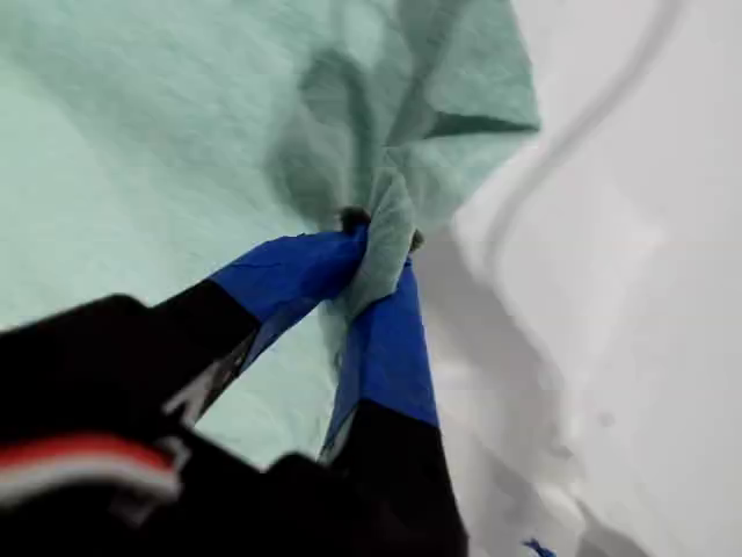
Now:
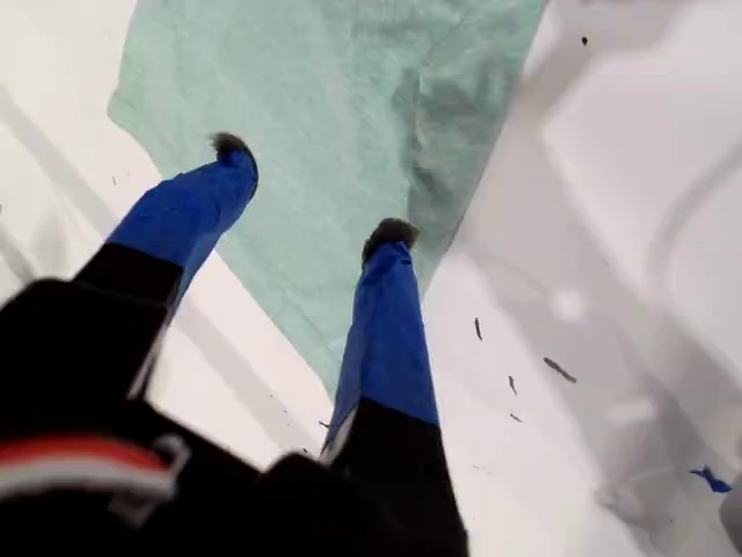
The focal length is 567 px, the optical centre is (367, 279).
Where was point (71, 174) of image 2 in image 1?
out of view
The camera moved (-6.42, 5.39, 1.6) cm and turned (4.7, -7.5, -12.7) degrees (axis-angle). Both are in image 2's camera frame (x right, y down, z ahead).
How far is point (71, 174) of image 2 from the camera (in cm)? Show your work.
Match in image 1: out of view, so can't triangulate
Depth ≈ 45.1 cm
